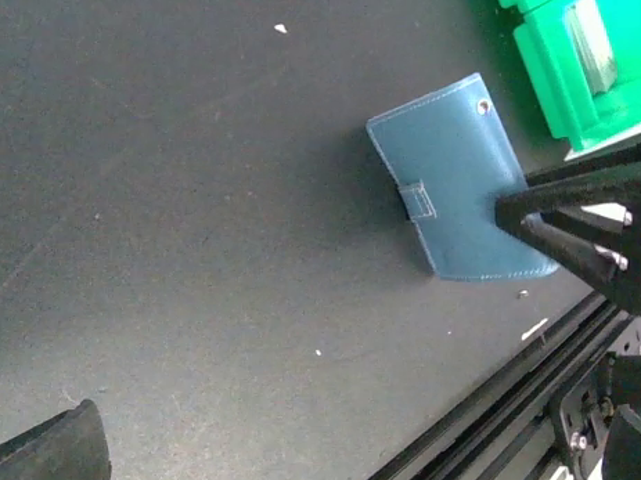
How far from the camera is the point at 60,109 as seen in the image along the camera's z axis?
19.8 cm

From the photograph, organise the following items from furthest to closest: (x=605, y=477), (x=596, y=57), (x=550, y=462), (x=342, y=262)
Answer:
(x=596, y=57) → (x=550, y=462) → (x=342, y=262) → (x=605, y=477)

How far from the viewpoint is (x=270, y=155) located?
10.16 inches

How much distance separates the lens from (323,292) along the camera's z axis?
266 mm

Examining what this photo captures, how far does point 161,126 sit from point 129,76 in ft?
0.07

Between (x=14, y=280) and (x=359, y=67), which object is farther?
(x=359, y=67)

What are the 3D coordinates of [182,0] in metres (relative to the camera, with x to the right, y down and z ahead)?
(-0.059, -0.103, 0.239)

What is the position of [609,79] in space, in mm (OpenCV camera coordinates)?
(286, -159, 521)

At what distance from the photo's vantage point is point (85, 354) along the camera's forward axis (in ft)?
0.62

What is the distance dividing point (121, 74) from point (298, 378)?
0.15 metres

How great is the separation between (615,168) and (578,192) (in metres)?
0.02

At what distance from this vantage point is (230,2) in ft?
0.84

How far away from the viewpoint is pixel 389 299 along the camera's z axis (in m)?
0.30

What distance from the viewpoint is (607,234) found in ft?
0.81

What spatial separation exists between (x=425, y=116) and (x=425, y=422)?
0.552 ft

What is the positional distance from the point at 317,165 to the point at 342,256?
0.158ft

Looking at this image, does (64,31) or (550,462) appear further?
(550,462)

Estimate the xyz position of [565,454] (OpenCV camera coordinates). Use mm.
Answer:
(182, 159, 388)

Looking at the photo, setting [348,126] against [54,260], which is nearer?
[54,260]

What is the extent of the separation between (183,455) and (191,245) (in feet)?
0.27

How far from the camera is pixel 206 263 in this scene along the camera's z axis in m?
0.23

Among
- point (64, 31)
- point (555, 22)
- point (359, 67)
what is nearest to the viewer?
point (64, 31)

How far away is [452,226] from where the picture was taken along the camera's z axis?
29.2cm
